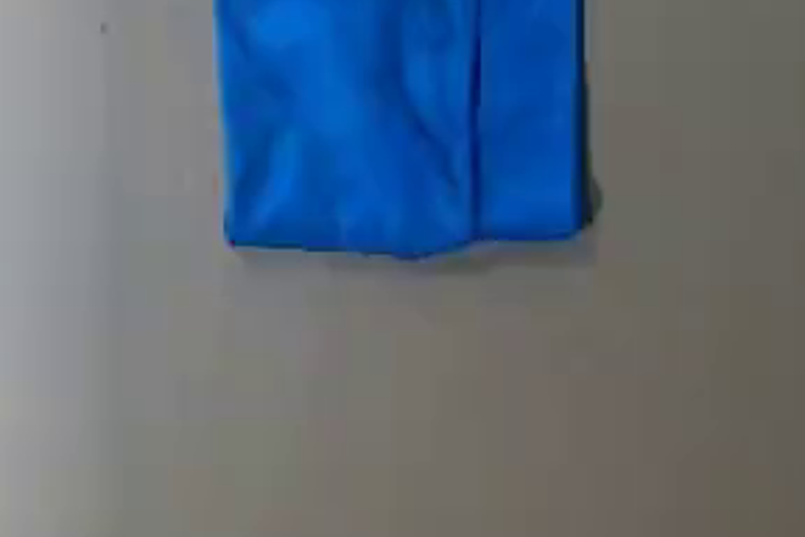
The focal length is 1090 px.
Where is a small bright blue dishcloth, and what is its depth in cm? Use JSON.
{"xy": [403, 116], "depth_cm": 50.6}
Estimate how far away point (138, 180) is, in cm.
52.9
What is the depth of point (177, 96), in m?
0.520
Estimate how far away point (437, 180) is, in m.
0.510
